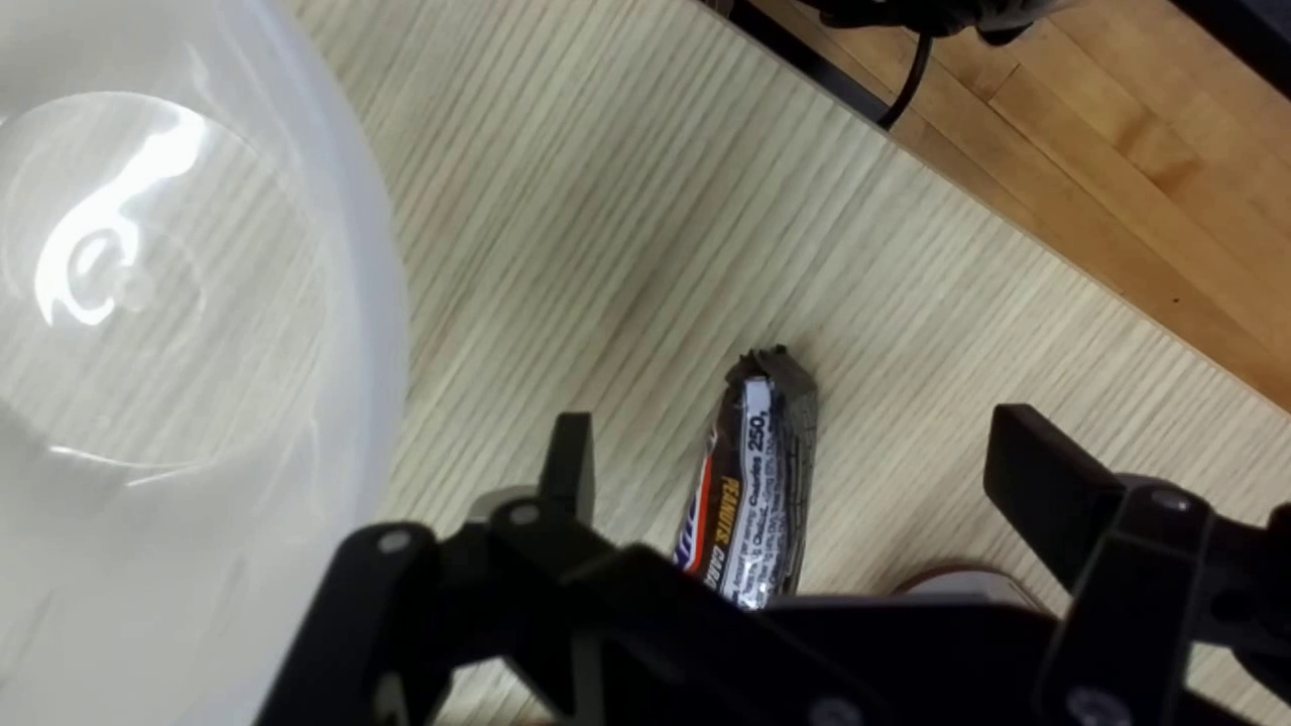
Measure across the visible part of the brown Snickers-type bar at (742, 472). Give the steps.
Actual size ≈ 2.9 cm
Endpoints: (702, 464), (811, 486)
Size in the image = √((811 - 702)² + (486 - 464)²) = 111 px
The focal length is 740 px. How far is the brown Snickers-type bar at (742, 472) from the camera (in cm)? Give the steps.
Distance = focal length × actual size / size in the image = 740 × 2.9 / 111 = 19.3 cm
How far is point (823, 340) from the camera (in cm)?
21.0
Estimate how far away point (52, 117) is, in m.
0.198
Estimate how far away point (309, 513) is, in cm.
21.8
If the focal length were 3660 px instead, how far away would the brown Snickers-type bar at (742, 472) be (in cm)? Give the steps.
Distance = focal length × actual size / size in the image = 3660 × 2.9 / 111 = 95.6 cm
